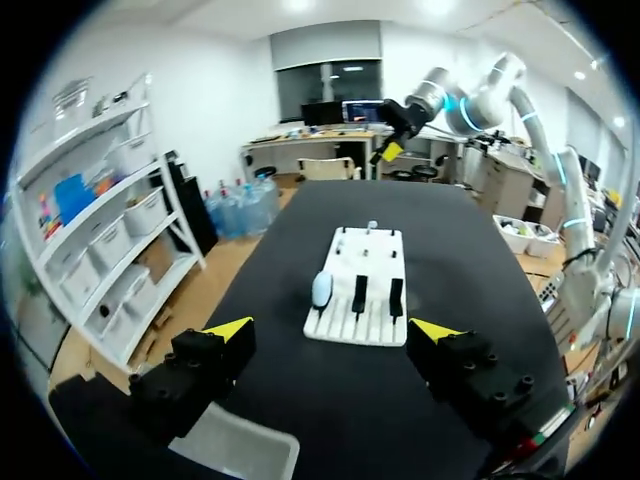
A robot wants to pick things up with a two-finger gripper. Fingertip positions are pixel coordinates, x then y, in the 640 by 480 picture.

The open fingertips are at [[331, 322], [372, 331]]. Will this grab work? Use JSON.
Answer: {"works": false, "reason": "misses"}

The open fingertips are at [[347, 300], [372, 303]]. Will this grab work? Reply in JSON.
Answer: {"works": true}

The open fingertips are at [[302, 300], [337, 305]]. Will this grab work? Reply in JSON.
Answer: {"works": true}

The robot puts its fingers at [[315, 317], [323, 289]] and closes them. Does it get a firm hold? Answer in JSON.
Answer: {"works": false, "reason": "finger_hits_object"}

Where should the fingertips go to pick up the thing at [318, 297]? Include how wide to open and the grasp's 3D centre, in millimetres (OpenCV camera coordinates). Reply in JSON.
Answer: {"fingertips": [[310, 291], [337, 296]], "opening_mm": 45, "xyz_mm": [-10, 80, 333]}

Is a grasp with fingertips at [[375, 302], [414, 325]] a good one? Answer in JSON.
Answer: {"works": true}

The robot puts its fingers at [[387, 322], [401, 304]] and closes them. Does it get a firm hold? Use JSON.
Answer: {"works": false, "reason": "finger_hits_object"}

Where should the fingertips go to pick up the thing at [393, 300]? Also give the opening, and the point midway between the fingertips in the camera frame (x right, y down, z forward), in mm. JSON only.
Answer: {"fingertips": [[382, 304], [406, 306]], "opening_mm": 40, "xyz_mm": [105, 99, 319]}

